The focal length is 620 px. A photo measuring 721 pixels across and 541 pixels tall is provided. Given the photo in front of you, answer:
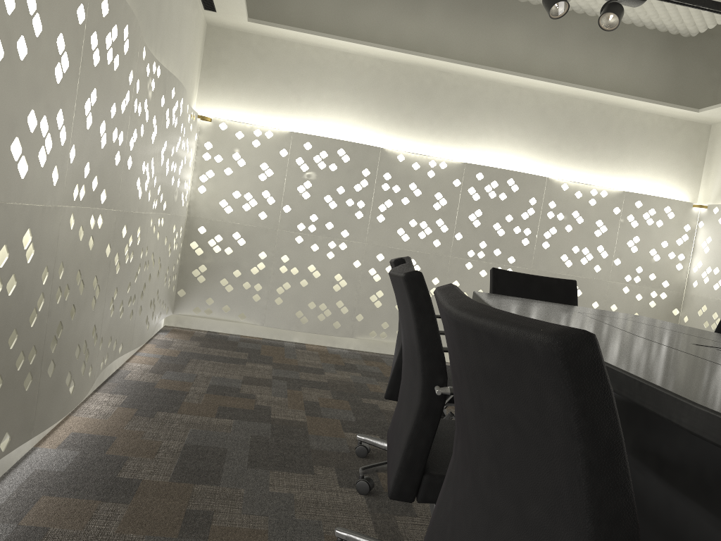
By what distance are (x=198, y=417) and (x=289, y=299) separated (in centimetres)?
177

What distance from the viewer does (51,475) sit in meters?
1.77

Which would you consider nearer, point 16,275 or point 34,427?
point 16,275

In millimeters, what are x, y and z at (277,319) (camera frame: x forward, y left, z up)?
(4178, 554, -327)

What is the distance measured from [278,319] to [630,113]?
294 cm

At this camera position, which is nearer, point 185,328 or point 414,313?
point 414,313

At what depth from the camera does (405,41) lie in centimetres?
430

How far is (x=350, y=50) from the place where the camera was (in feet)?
13.8

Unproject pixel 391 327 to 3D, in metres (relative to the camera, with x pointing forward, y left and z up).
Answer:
(4.31, -0.21, -0.39)

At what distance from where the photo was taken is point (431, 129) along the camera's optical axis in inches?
172

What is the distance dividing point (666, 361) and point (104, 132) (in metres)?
1.74

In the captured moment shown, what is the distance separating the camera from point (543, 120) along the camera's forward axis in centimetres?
447

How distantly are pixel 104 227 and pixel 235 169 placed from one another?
6.41 feet

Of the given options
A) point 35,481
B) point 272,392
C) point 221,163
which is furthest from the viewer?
point 221,163

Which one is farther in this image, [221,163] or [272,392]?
[221,163]

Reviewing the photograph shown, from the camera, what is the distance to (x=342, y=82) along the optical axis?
4.26 meters

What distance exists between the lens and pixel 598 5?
401cm

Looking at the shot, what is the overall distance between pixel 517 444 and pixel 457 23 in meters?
4.20

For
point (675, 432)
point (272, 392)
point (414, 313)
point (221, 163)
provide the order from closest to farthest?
point (414, 313) → point (675, 432) → point (272, 392) → point (221, 163)

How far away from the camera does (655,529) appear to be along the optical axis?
4.36 feet

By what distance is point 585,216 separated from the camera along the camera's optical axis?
443cm

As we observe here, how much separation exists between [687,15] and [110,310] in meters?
3.82

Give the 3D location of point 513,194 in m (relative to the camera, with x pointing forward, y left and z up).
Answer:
(4.33, -1.06, 0.52)
